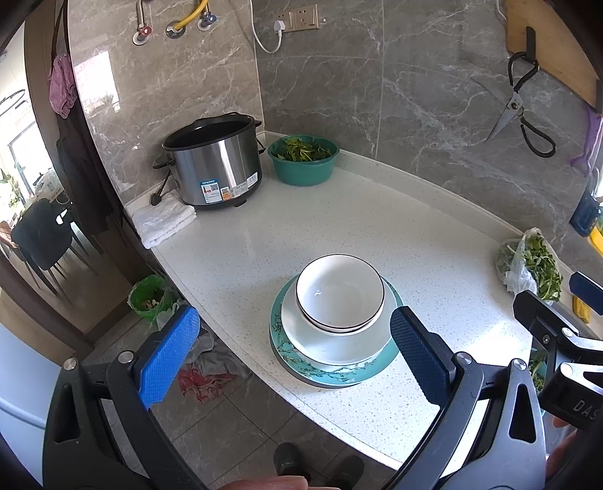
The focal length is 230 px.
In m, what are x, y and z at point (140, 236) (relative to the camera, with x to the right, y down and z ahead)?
(-0.398, -0.024, 0.517)

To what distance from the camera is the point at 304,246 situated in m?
0.489

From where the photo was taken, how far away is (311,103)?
0.636 meters

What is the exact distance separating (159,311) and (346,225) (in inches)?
42.20

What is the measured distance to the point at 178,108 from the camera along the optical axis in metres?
0.556

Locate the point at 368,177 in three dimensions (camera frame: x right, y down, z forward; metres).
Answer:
(0.232, -0.208, 0.660)

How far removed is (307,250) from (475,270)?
0.391 meters

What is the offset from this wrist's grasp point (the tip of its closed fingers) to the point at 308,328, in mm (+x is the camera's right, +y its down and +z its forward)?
(20, 69, 147)

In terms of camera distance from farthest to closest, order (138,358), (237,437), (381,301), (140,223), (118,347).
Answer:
1. (118,347)
2. (237,437)
3. (140,223)
4. (381,301)
5. (138,358)

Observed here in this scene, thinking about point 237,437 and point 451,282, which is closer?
point 451,282

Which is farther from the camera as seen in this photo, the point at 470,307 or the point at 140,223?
the point at 140,223

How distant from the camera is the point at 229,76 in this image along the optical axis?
611mm

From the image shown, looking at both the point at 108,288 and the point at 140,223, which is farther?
the point at 108,288

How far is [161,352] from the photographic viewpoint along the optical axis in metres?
0.073

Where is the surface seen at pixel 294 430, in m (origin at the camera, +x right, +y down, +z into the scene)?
(0.010, 0.851, 0.827)

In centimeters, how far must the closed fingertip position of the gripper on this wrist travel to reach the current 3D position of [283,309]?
18.1

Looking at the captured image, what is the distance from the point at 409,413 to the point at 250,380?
96.0 centimetres

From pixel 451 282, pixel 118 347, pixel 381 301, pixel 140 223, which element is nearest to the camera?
pixel 381 301

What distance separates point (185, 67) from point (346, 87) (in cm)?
48.0

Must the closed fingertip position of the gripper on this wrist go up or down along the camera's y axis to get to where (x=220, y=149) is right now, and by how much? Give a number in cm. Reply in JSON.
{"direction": "up", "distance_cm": 24.8}

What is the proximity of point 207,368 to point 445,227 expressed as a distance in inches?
46.80

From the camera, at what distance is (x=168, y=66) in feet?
1.467

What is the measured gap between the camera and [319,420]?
0.844 feet

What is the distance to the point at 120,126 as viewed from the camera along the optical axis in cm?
44.6

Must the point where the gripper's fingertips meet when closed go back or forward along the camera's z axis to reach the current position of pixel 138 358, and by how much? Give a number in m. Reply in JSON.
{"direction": "back", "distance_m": 0.065}

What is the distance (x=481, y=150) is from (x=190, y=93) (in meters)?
0.816

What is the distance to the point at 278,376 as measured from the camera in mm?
310
